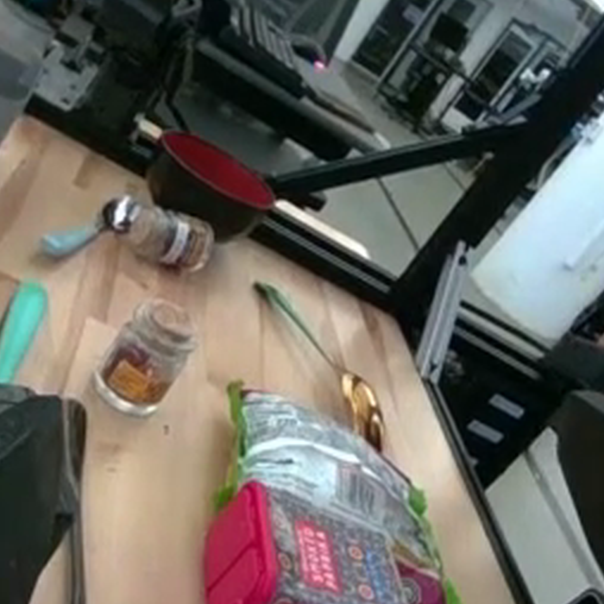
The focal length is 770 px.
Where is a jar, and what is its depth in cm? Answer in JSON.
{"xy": [172, 238], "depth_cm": 59.8}
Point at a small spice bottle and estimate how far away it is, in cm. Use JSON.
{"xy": [139, 367], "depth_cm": 42.2}
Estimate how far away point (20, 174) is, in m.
0.600
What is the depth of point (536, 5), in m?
3.556
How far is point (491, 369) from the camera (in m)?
0.865
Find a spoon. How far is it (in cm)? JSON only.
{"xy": [60, 243], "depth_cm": 52.5}
